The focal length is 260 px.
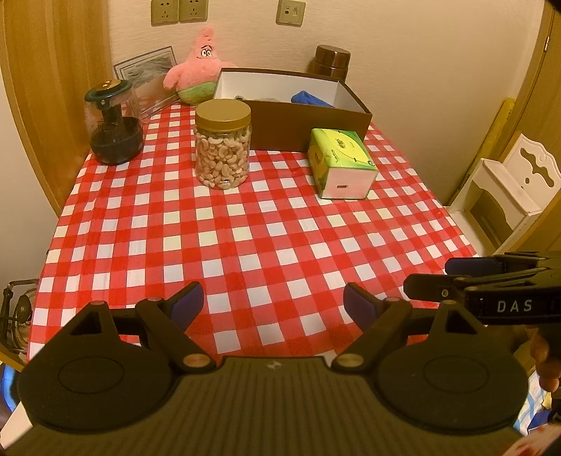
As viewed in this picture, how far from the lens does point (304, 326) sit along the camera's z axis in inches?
12.26

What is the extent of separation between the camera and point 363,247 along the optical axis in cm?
41.3

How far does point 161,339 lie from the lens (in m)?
0.067

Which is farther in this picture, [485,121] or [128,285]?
[485,121]

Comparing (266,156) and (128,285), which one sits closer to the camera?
(128,285)

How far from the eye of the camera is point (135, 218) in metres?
0.398

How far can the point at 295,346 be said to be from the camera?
0.954 ft

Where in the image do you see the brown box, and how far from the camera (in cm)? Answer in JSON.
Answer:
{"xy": [310, 125], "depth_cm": 52.1}

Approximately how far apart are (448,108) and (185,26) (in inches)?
48.40

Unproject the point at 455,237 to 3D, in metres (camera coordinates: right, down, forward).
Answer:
(0.381, 0.031, 0.454)

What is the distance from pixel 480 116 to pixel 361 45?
0.970 metres

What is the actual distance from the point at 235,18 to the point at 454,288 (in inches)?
33.29

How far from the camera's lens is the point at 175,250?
367 millimetres

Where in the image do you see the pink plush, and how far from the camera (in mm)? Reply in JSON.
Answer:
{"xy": [196, 74], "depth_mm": 606}

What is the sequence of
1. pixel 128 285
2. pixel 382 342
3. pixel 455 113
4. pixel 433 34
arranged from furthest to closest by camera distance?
pixel 455 113 → pixel 433 34 → pixel 128 285 → pixel 382 342

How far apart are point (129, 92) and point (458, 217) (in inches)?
52.41

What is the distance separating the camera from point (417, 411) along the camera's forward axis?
37 millimetres

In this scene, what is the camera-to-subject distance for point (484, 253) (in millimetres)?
904

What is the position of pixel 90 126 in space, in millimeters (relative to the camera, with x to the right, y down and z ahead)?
(-359, -188, 393)
